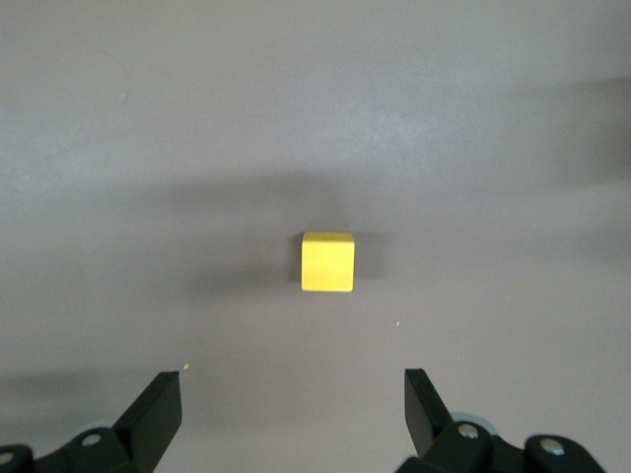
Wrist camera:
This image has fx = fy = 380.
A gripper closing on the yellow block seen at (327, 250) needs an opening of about 1.9 in.
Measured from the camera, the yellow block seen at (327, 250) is 14.4 in away.
